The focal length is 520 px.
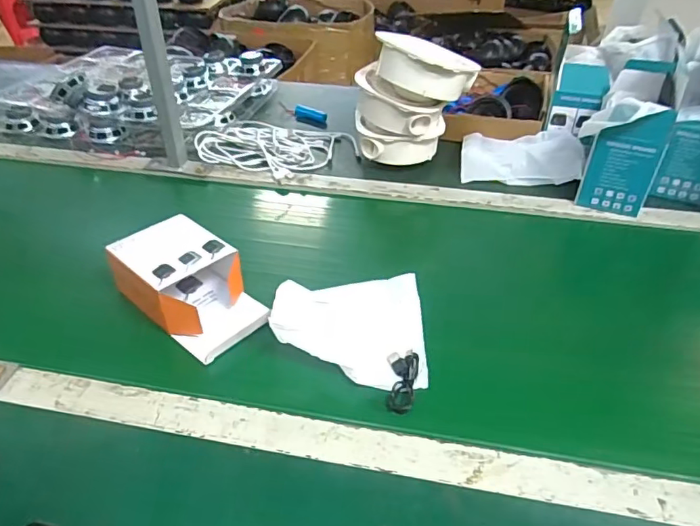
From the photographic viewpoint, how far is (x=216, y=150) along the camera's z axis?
0.869m

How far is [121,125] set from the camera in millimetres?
935

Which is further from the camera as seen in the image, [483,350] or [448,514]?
[483,350]

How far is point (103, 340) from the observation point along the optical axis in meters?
1.089

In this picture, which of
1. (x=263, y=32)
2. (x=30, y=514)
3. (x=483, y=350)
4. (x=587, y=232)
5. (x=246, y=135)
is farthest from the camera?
(x=263, y=32)

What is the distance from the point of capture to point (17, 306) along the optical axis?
107.3 centimetres

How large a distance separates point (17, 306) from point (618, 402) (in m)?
1.208

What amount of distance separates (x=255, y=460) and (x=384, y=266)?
0.547 metres

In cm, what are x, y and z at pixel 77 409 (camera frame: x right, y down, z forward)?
(-24.8, 13.3, 47.5)

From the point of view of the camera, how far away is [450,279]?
937mm

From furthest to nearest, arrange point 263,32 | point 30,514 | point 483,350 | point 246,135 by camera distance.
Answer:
point 263,32, point 483,350, point 246,135, point 30,514

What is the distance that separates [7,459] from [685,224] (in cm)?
83.9

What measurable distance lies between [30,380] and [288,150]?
0.524 metres

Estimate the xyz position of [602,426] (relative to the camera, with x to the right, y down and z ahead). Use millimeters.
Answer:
(488, 314, 1007)

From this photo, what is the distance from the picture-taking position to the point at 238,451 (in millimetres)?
439

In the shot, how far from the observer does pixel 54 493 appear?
410 mm

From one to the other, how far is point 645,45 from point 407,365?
2.162ft

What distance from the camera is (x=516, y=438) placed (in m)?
1.074

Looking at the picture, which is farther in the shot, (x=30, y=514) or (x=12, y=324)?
(x=12, y=324)

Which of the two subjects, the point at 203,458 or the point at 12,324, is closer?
the point at 203,458

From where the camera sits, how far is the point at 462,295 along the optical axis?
962mm

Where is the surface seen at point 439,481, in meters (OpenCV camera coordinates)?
(0.072, 0.176, 0.421)

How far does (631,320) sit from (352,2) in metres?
1.908
